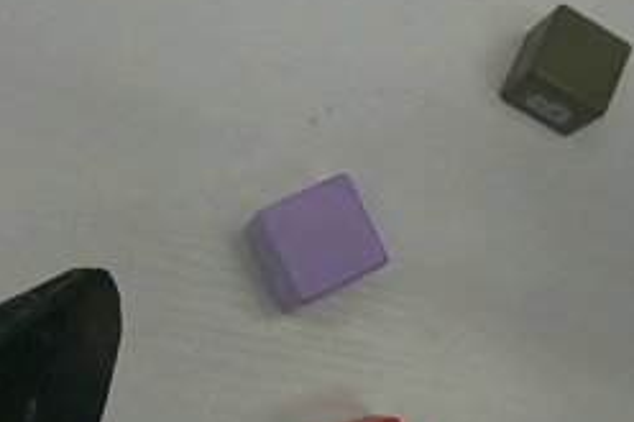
After a horizontal flip of the picture, would the dark olive cube at (573, 60) sit further to the left or right than the purple cube at (310, 239)? -> left
If this photo were turned upside down, which would then appear higher in it: the dark olive cube at (573, 60) or the purple cube at (310, 239)? -> the purple cube
Is the dark olive cube at (573, 60) neither left of the centre nor in the exact middle of the photo? -> yes
In a Cartesian frame with y pointing up over the image, would subtracting the y of the purple cube at (310, 239) from the y of the dark olive cube at (573, 60) give a negative or positive number? -> positive
